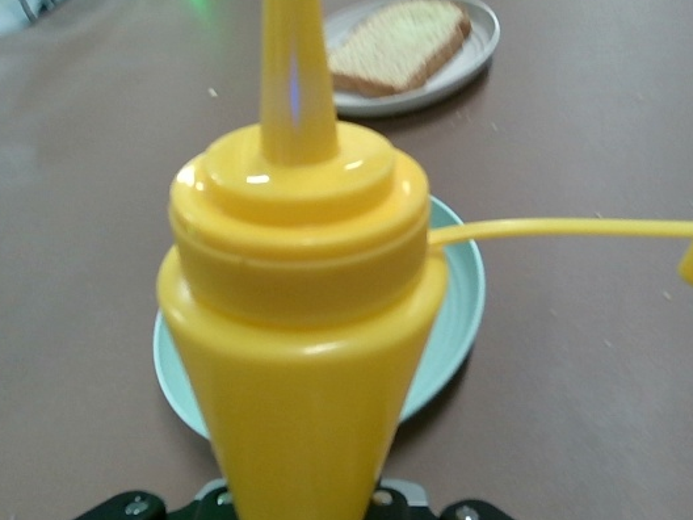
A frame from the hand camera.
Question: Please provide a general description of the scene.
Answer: A yellow squeeze bottle dominates the foreground, with parts of a dark gripper visible at the bottom edge. Behind it, a turquoise plate and a pale plate holding a slice of bread rest on a brownish-grey surface. A few small crumbs are scattered across the surface.

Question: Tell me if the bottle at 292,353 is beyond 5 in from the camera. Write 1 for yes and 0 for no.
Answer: 0

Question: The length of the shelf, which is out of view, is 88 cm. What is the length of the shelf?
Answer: The length of the shelf is 88 cm.

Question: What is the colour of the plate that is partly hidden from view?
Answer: The partly hidden plate is light turquoise.

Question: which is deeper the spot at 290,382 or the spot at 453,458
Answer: spot at 453,458

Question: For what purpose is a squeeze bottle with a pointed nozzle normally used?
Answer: Dispensing condiments or sauces

